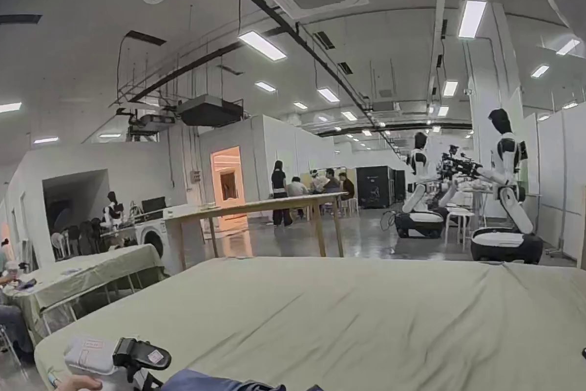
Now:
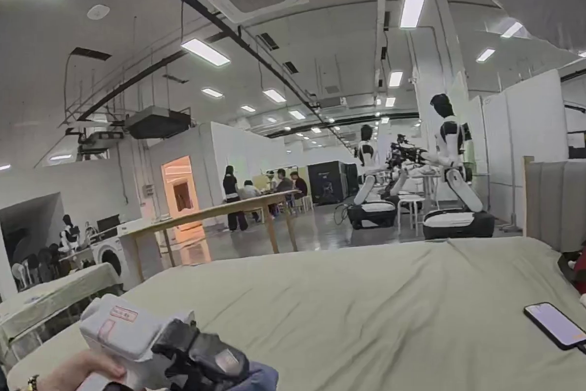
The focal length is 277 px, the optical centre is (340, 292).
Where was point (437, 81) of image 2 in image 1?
[492, 95]
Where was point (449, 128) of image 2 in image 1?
[506, 145]
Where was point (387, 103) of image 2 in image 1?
[439, 112]
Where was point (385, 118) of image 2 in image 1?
[436, 127]
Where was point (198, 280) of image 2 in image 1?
[246, 276]
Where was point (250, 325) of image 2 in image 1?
[305, 334]
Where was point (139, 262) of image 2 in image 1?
[182, 246]
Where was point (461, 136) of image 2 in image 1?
[517, 154]
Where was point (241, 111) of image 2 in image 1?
[293, 107]
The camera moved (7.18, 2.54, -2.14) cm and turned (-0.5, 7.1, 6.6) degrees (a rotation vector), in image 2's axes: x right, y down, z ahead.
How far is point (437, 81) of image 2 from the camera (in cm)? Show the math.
In image 1: (492, 95)
Lens distortion: too large to triangulate
Depth by eye ~ 451.0 cm
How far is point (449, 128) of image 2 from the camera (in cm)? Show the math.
In image 1: (506, 145)
Lens distortion: too large to triangulate
Depth by eye ~ 207.2 cm
